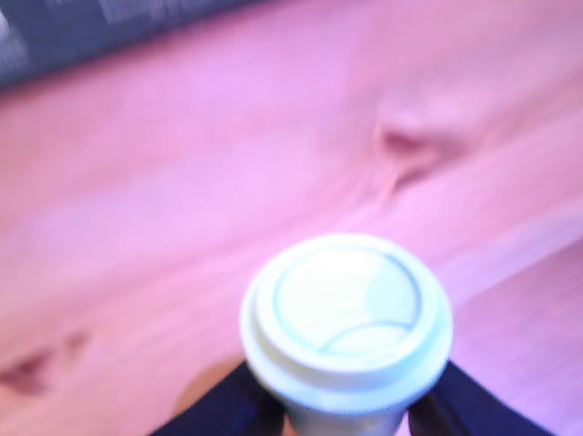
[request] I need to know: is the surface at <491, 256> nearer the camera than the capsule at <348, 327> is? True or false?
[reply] false
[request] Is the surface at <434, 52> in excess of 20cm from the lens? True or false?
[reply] true
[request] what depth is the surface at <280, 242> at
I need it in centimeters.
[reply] approximately 19.3cm
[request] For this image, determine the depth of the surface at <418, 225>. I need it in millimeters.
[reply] approximately 198mm
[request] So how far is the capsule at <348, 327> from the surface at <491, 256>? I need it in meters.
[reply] approximately 0.117m
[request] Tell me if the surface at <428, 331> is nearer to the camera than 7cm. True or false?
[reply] false
